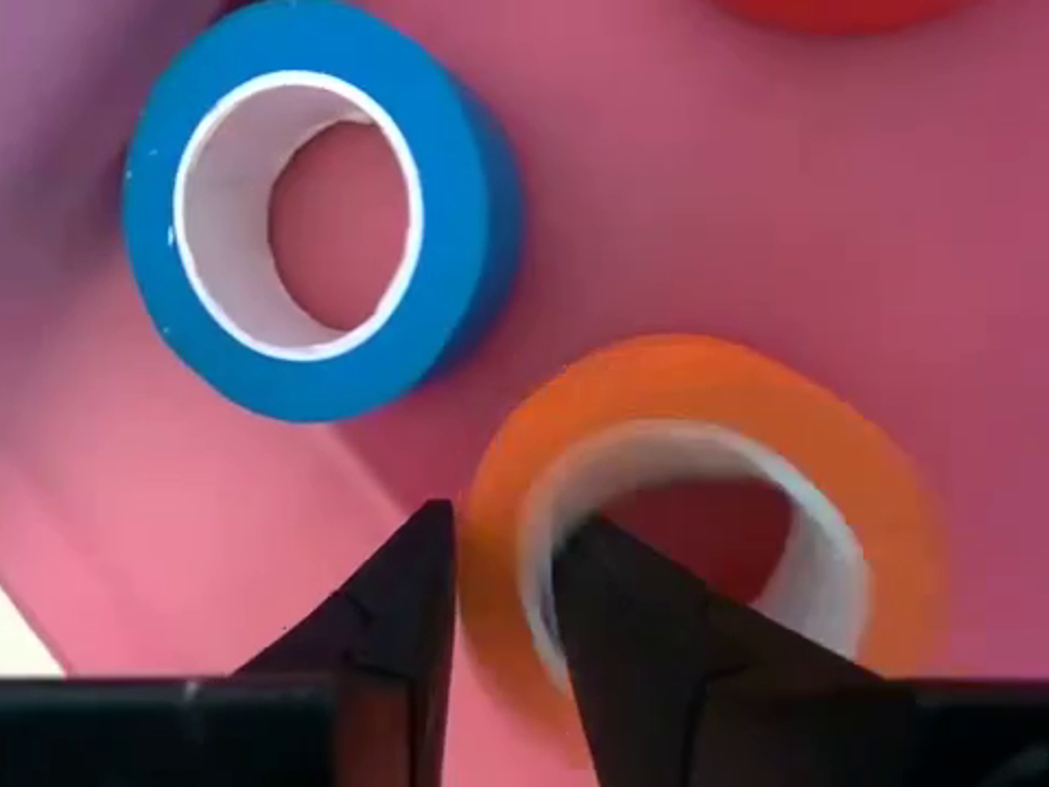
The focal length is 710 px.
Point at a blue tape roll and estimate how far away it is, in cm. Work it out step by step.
Location: (298, 66)
Edges: (175, 350), (448, 76)
Size in pixels = √((448 - 175)² + (350 - 76)²) = 387 px
Real size ≈ 6.0 cm
Distance = focal length · real size / size in pixels = 710 · 6.0 / 387 = 11.0 cm
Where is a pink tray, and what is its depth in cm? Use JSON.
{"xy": [831, 200], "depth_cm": 10.0}
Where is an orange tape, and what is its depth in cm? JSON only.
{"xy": [691, 383], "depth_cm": 8.6}
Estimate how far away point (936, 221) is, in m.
0.097
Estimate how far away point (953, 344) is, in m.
0.099
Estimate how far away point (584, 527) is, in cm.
9.5
